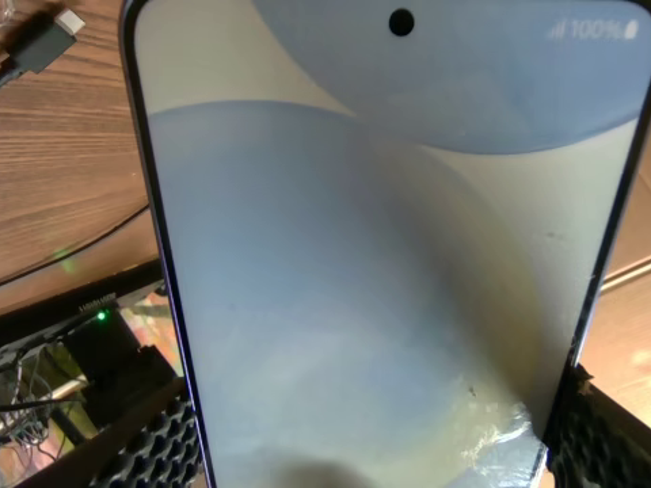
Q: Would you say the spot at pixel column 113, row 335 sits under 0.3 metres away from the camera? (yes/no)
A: No.
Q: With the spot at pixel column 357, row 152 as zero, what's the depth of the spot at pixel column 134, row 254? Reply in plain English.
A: Along the optical axis, the spot at pixel column 134, row 254 is offset behind the spot at pixel column 357, row 152 by 0.428 metres.
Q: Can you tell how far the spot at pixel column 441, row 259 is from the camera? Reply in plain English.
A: From where the picture was taken, the spot at pixel column 441, row 259 is about 0.074 metres away.
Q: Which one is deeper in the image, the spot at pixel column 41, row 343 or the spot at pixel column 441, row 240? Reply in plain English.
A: Seen from the camera, of the spot at pixel column 441, row 240 and the spot at pixel column 41, row 343 the further one is the spot at pixel column 41, row 343.
